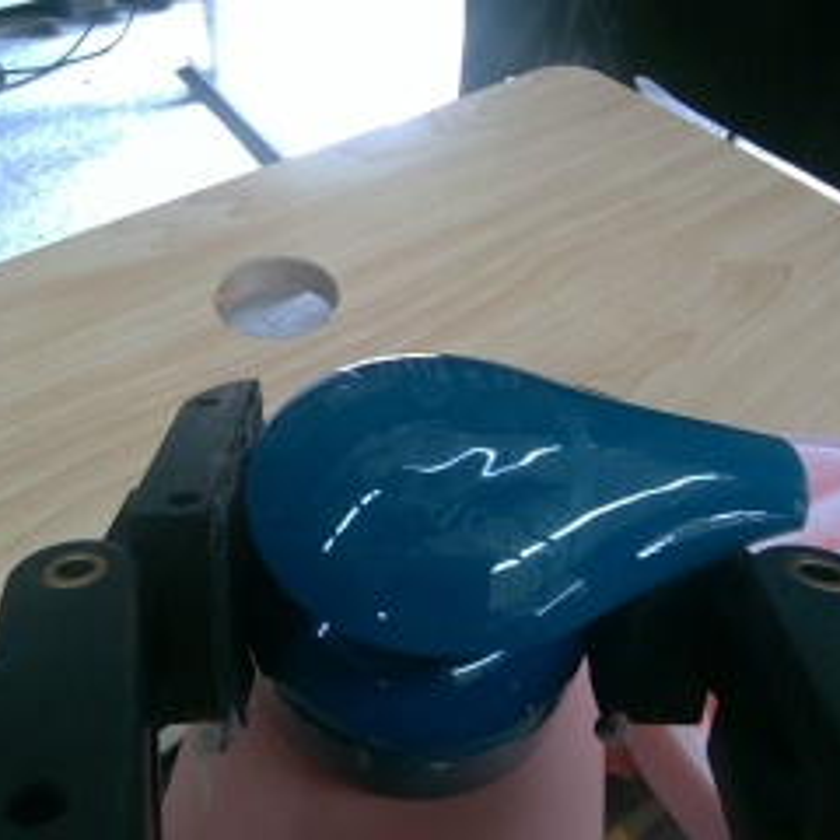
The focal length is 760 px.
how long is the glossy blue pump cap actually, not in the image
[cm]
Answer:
5.6
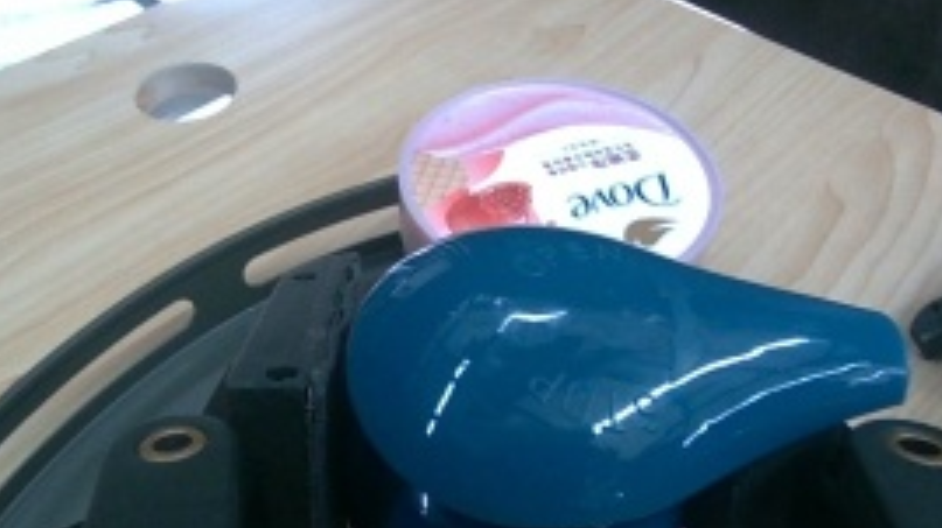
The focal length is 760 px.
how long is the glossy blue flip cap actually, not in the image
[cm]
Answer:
5.6
